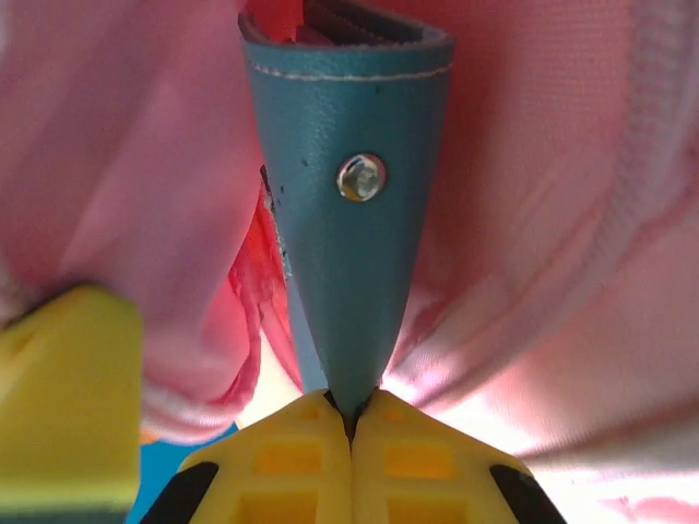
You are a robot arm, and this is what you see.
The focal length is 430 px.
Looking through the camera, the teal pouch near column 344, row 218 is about 63 mm away.
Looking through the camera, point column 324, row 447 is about 69 mm away.
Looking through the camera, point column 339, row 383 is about 81 mm away.
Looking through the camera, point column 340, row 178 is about 60 mm away.
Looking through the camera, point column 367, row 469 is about 62 mm away.
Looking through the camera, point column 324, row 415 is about 79 mm away.
